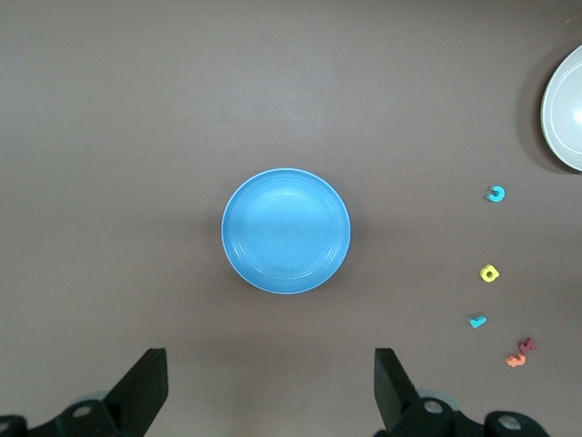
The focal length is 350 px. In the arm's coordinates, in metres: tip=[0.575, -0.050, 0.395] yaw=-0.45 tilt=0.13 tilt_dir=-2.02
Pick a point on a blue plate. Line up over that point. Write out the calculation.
Blue plate: at (285, 218)
Where the gripper would land: (287, 207)
Gap right in the image: about -0.002 m
Gap up in the image: about -0.019 m
Image right, in the arm's axes = (cos(yaw), sin(yaw)) = (cos(-0.45), sin(-0.45)) = (0.900, -0.435)
Image up, in the arm's axes = (-sin(yaw), cos(yaw)) = (0.435, 0.900)
Move = gap right * image right + gap up * image up = -0.002 * (0.900, -0.435) + (-0.019) * (0.435, 0.900) = (-0.010, -0.016) m
New position = tip + move = (0.575, -0.050) + (-0.010, -0.016) = (0.565, -0.066) m
Length of the move = sqrt((-0.010)^2 + (-0.016)^2) = 0.019 m
Lined up to begin with (within 0.02 m)? 0.019 < 0.02, so yes
